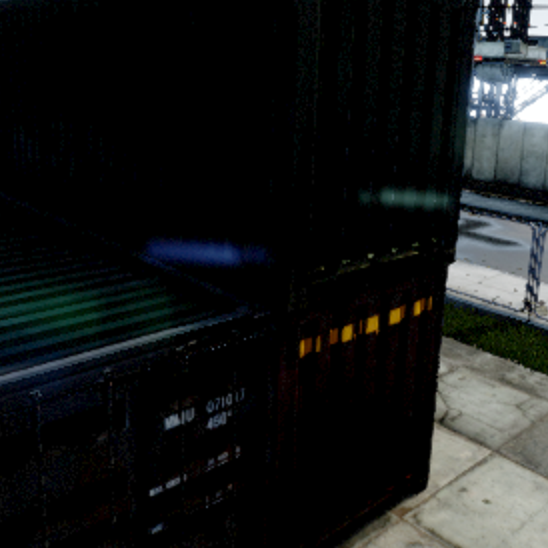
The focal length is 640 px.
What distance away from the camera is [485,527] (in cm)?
762

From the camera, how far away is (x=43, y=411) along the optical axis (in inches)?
182

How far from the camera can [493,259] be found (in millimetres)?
19157

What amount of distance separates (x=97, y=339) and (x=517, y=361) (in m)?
9.29

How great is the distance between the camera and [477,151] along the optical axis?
2875 cm

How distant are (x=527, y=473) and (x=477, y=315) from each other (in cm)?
568

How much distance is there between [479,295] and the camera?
15.4 m

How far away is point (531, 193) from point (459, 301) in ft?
47.7

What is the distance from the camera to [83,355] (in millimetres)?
4865

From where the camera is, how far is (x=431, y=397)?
7.84 metres

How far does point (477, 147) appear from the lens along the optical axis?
2871cm

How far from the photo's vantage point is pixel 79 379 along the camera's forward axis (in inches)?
188

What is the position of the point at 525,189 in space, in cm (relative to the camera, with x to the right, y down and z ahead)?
(1112, -382, 2729)

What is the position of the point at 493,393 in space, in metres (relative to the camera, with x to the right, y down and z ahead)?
(3.70, 1.96, 10.69)

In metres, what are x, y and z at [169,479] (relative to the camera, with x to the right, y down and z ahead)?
(-0.85, 1.67, 5.54)
